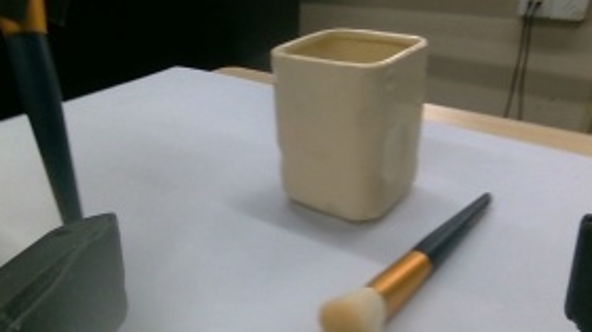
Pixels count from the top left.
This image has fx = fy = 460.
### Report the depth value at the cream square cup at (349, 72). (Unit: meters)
From the viewpoint of this photo, the cream square cup at (349, 72) is 0.253 meters away.

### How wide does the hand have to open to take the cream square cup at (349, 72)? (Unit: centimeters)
The real width of the cream square cup at (349, 72) is roughly 9.3 centimeters.

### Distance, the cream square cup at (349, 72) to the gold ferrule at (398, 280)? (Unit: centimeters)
A string stretched from the cream square cup at (349, 72) to the gold ferrule at (398, 280) would measure 11.5 centimeters.

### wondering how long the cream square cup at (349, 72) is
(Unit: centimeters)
The estimated length of the cream square cup at (349, 72) is 13.5 centimeters.

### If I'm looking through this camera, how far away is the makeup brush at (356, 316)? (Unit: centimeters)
From where the picture was taken, the makeup brush at (356, 316) is about 20.3 centimeters away.

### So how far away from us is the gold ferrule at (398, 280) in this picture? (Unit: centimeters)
The range from the camera to the gold ferrule at (398, 280) is 23.5 centimeters.

